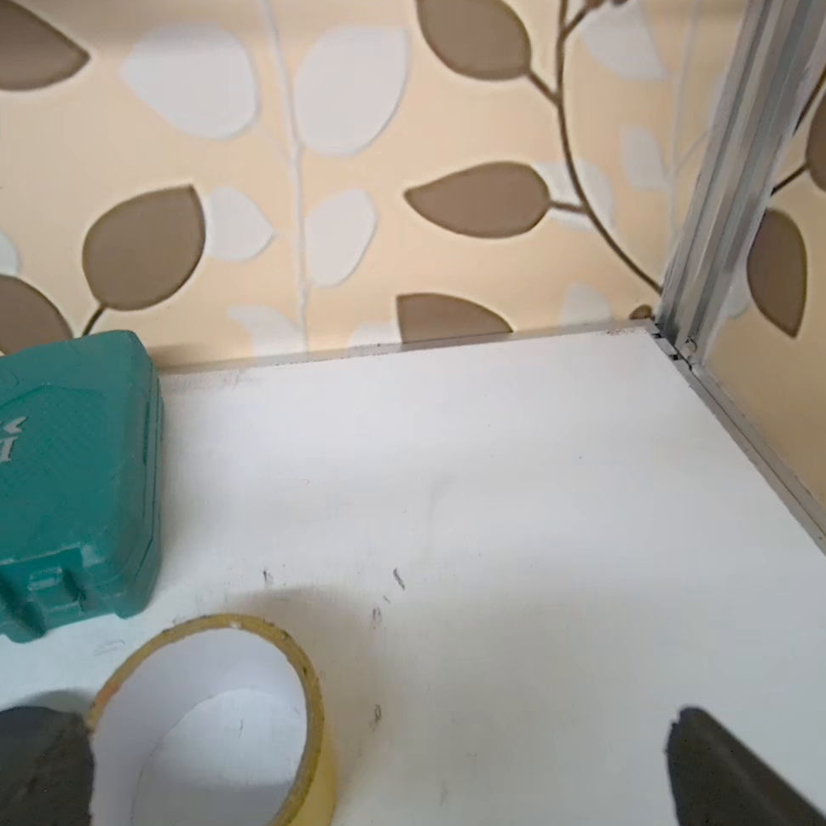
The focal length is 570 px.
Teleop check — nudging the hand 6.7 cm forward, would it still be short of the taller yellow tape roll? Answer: Yes
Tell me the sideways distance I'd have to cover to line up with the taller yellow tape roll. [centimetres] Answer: The left-right offset of the taller yellow tape roll with respect to the end effector is 6.8 cm left.
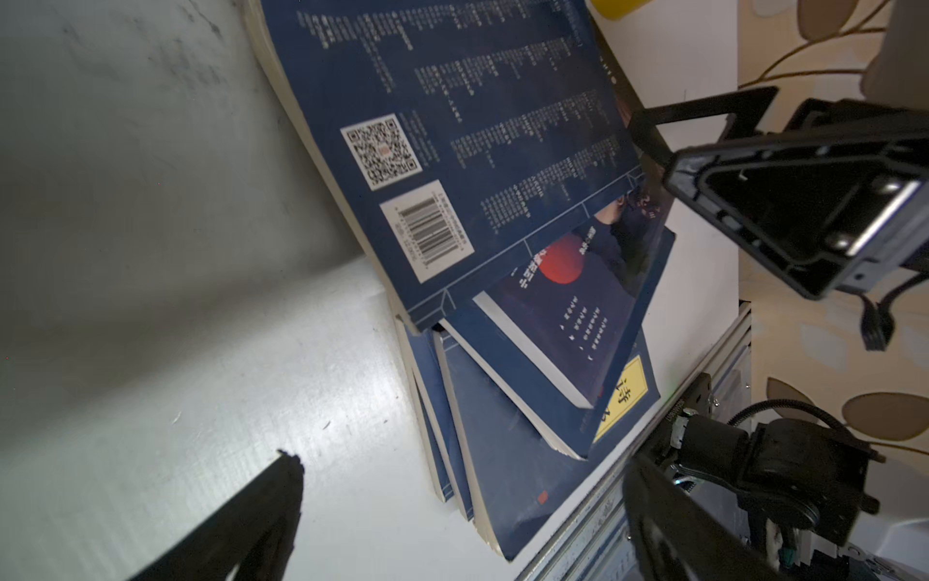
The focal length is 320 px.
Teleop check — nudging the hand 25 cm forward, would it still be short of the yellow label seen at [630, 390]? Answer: No
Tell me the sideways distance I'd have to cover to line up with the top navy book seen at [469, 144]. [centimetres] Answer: The left-right offset of the top navy book seen at [469, 144] with respect to the end effector is 0.3 cm right.
